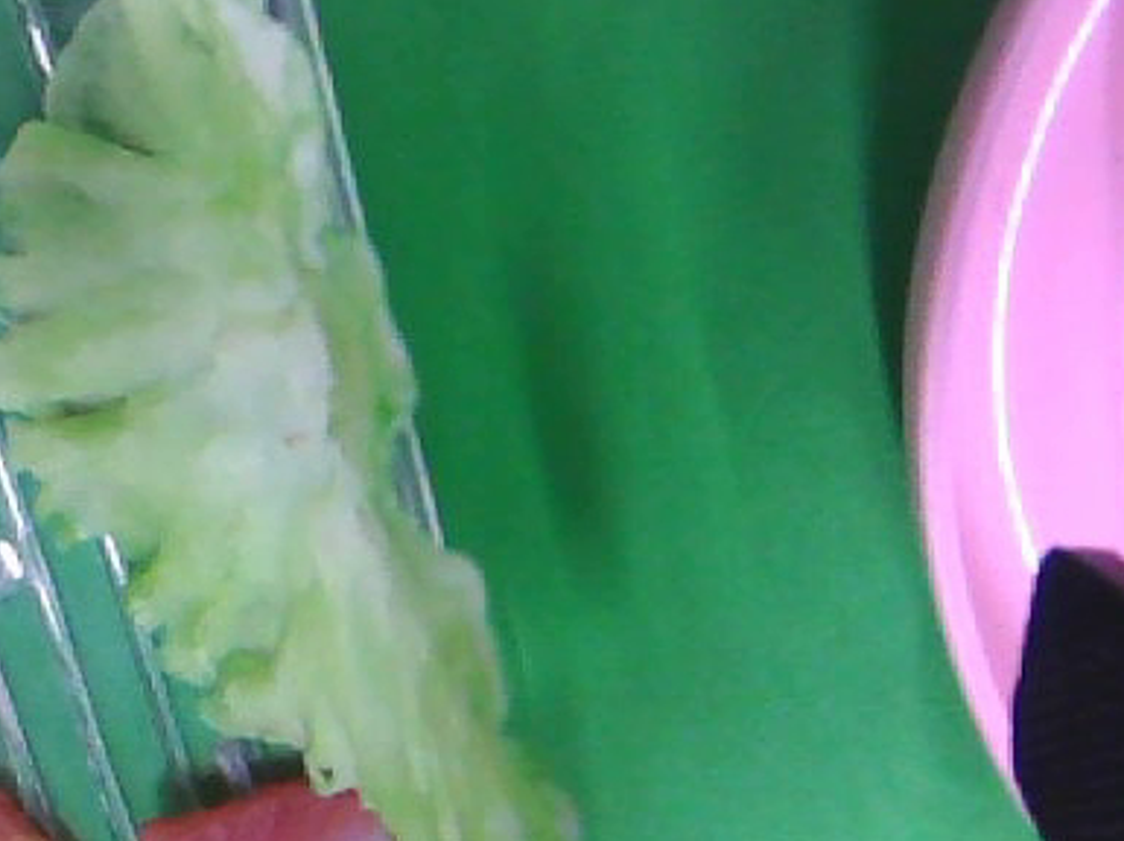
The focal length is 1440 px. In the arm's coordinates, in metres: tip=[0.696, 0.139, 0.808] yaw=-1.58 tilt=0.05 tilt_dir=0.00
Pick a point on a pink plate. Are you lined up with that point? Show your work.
Pink plate: at (1107, 240)
Where the gripper would land: (447, 343)
Gap right in the picture: about 0.083 m
Gap up in the picture: about 0.018 m
Picture right, in the arm's axes = (cos(yaw), sin(yaw)) = (cos(-1.58), sin(-1.58)) = (-0.009, -1.000)
Picture up, in the arm's axes = (-sin(yaw), cos(yaw)) = (1.000, -0.009)
Move = gap right * picture right + gap up * picture up = 0.083 * (-0.009, -1.000) + 0.018 * (1.000, -0.009) = (0.017, -0.083) m
Goal = tip + move = (0.696, 0.139) + (0.017, -0.083) = (0.713, 0.056) m
Distance to move = sqrt(0.017^2 + (-0.083)^2) = 0.085 m
Lined up (within 0.02 m)? 0.085 >= 0.02, so no
